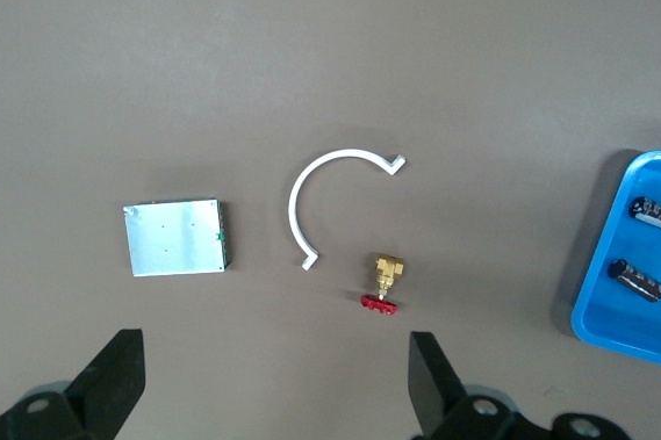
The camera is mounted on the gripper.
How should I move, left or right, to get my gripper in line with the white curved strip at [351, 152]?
Pretty sure it's right.

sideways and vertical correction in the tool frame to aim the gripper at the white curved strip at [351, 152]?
You'd move 7.1 centimeters right and 6.8 centimeters up.

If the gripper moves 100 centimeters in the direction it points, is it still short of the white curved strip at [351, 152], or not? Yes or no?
no

